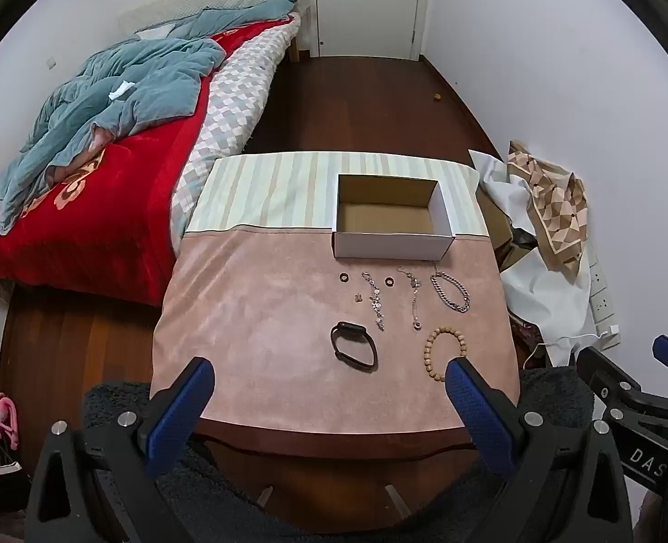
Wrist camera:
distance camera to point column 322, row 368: 37.3 cm
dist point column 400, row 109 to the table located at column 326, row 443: 170.3 cm
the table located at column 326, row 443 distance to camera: 32.3 cm
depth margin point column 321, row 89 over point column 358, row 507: 97.9 cm
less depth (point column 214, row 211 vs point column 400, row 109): Point column 214, row 211
